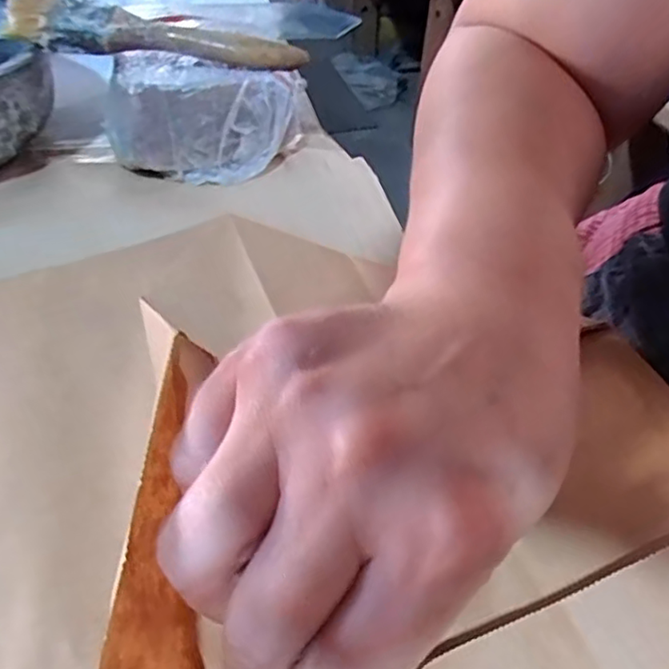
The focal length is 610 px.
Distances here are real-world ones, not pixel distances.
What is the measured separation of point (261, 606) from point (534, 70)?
225 millimetres

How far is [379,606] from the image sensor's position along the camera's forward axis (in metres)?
0.116

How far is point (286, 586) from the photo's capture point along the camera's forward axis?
0.116m

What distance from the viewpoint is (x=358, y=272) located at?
28.4cm

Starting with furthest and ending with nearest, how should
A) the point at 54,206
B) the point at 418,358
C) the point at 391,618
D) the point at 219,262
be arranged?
the point at 54,206, the point at 219,262, the point at 418,358, the point at 391,618

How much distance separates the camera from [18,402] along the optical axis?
0.244 meters

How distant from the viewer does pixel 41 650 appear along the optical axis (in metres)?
0.177

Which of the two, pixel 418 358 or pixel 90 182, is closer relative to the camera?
pixel 418 358

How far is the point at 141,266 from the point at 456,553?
229 millimetres

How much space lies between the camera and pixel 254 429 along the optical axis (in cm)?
12.6

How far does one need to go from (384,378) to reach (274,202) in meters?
0.294

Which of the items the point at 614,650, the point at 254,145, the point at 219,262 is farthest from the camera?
the point at 254,145

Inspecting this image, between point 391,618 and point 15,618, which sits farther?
point 15,618

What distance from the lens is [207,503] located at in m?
0.122

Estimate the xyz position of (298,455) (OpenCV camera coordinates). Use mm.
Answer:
(-7, 24, 119)

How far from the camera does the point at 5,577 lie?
0.631 feet

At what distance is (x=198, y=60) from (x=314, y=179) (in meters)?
0.105

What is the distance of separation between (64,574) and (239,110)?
0.987 feet

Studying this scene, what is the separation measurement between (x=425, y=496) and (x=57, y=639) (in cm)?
13.7

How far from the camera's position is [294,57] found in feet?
1.320

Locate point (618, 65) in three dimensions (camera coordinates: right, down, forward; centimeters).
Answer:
(11.2, -10.6, 24.4)

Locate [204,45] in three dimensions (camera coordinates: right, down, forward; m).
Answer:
(-0.082, -0.182, 0.392)

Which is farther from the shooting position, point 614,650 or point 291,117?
point 291,117
